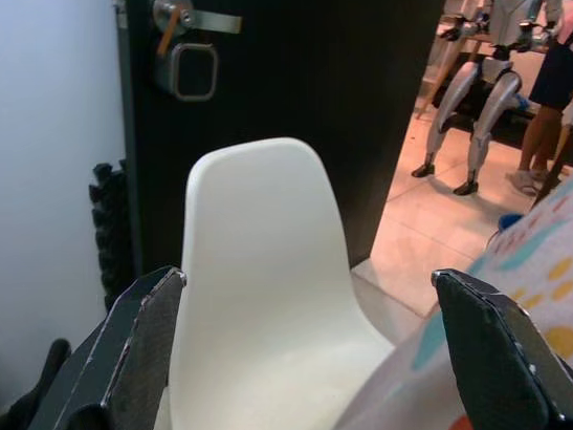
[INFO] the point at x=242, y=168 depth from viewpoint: 53.2 centimeters
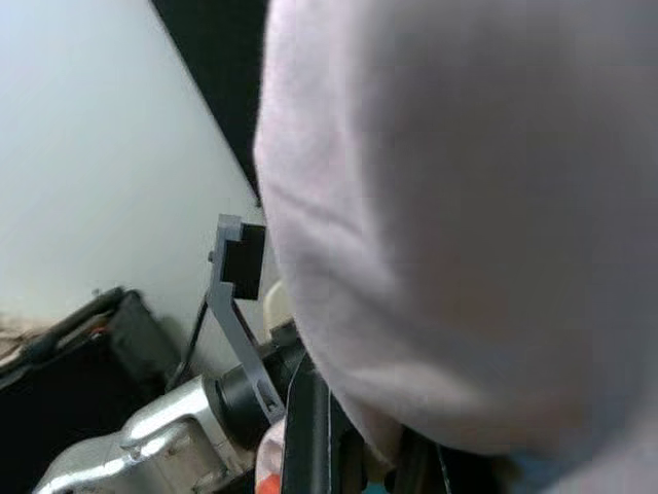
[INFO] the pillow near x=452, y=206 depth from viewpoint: 7.1 centimeters
